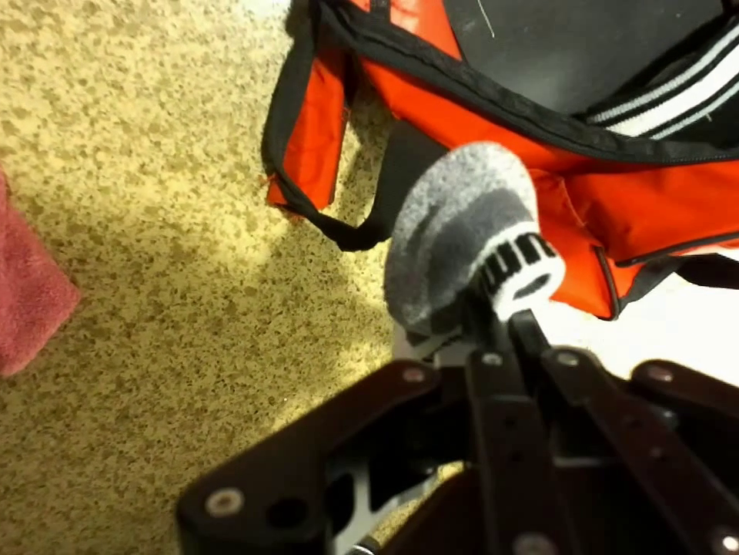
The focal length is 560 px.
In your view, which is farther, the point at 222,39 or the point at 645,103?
the point at 645,103

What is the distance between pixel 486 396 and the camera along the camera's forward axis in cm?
10.7

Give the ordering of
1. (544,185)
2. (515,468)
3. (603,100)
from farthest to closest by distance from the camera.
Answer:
(603,100)
(544,185)
(515,468)

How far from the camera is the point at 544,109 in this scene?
1.001ft

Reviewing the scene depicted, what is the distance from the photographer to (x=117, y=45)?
338mm

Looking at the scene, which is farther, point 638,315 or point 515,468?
point 638,315

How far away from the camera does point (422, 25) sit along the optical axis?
12.95 inches

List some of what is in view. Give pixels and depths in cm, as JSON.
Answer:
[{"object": "sock", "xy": [469, 209], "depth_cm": 15.5}]

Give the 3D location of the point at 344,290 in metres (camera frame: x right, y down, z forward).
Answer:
(-0.018, 0.009, 0.422)

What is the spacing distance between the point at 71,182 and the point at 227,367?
15.9 centimetres

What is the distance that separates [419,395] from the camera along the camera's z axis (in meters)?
0.115

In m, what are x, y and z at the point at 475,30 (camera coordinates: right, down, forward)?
(0.072, -0.168, 0.381)

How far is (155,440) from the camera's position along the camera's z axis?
42.2 cm

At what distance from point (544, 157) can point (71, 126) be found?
0.915 ft

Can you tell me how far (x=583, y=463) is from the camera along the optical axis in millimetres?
98

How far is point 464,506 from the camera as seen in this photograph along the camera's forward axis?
0.281 ft

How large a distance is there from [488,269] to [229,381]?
1.026ft

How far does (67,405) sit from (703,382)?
402 millimetres
